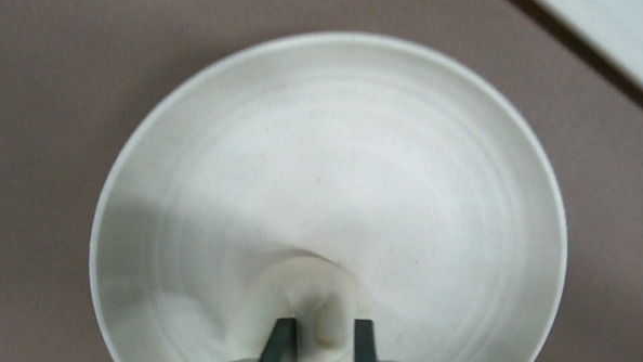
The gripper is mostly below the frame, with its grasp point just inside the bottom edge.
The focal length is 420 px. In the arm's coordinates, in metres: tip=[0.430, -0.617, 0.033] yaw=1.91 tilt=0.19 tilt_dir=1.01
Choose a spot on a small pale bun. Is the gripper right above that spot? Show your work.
Small pale bun: at (325, 308)
Where the gripper would land: (323, 356)
Gap right in the image ~ 0.002 m
Gap up in the image ~ 0.016 m
Image right, in the arm's axes = (cos(yaw), sin(yaw)) = (cos(1.91), sin(1.91)) = (-0.333, 0.943)
Image up, in the arm's axes = (-sin(yaw), cos(yaw)) = (-0.943, -0.333)
Move = gap right * image right + gap up * image up = 0.002 * (-0.333, 0.943) + 0.016 * (-0.943, -0.333) = (-0.016, -0.003) m
New position = tip + move = (0.430, -0.617) + (-0.016, -0.003) = (0.414, -0.620) m
Distance to move = sqrt((-0.016)**2 + (-0.003)**2) = 0.016 m
Lined up (within 0.02 m)? 0.016 < 0.02, so yes
